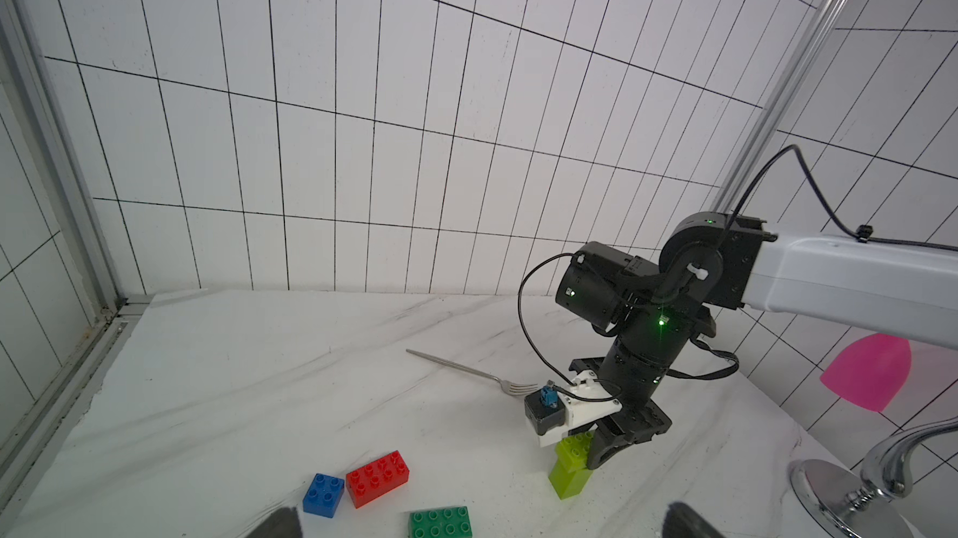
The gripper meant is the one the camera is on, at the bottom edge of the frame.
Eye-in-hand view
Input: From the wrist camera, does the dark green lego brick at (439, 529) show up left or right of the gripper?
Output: Compared with the jaws, the dark green lego brick at (439, 529) is off to the left.
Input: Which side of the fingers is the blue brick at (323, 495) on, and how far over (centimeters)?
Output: The TCP must translate sideways to align with the blue brick at (323, 495), by 15.1 centimeters to the left.
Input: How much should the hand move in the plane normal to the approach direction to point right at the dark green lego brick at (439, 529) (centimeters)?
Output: The alignment correction needed for the dark green lego brick at (439, 529) in the gripper frame is 3.4 centimeters to the left and 25.9 centimeters down.
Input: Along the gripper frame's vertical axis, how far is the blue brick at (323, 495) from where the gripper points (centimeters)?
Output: For the arm to point straight at the blue brick at (323, 495), its up/down shift in the gripper's own frame is 23.0 centimeters down.
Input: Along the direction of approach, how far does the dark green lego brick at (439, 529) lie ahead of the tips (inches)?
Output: To be level with the dark green lego brick at (439, 529), the gripper must still advance 6.8 inches.
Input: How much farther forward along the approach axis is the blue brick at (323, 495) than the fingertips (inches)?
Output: Moving straight along its axis, the tool tip reaches the level of the blue brick at (323, 495) after 7.4 inches.
